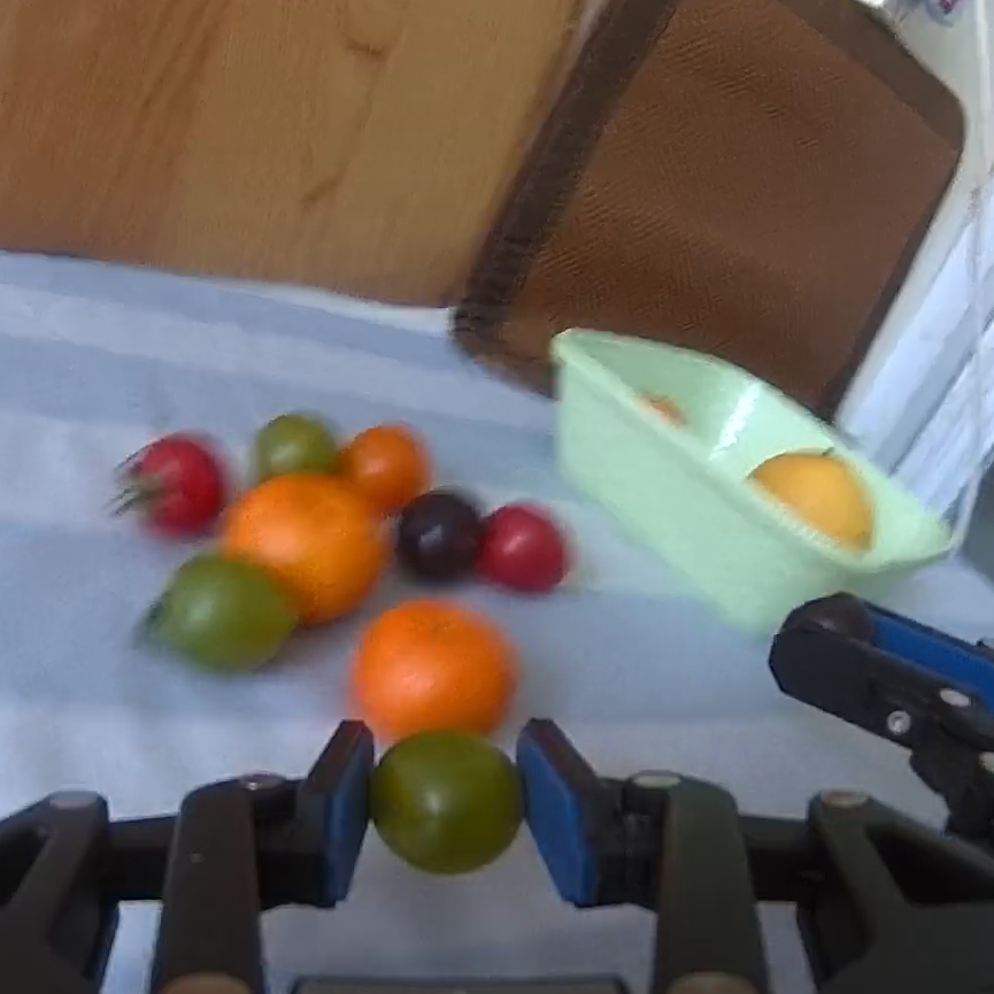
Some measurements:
Suppose a person claims the green tomato at [446, 792] is closer to the lens than the red fruit at [523, 547]. Is that person wrong or right?

Right.

Which side of the frame should the arm head for if it wants to avoid the large orange at [311, 532]: left or right?

Right.

Along the camera's left-right direction, which way would the red fruit at [523, 547] have to move to get farther from the large orange at [311, 532]: left or right?

Right.

